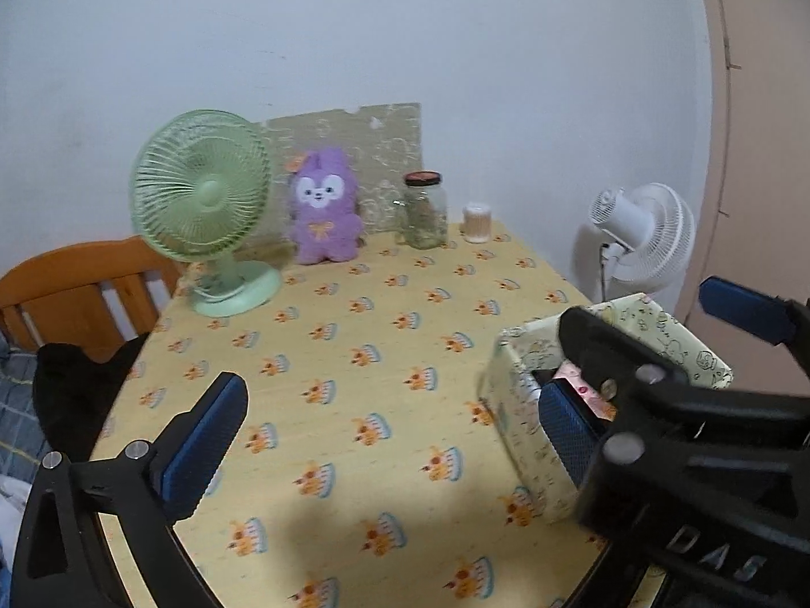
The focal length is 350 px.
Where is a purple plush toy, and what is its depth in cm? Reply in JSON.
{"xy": [328, 225], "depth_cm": 63.4}
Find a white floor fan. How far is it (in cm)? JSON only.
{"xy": [649, 222], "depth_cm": 66.5}
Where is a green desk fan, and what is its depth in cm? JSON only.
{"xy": [201, 175], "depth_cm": 39.8}
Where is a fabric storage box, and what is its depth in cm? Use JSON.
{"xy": [509, 390], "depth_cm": 26.8}
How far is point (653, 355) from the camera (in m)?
0.069
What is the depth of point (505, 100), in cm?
68.4
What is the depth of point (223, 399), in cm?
9.3
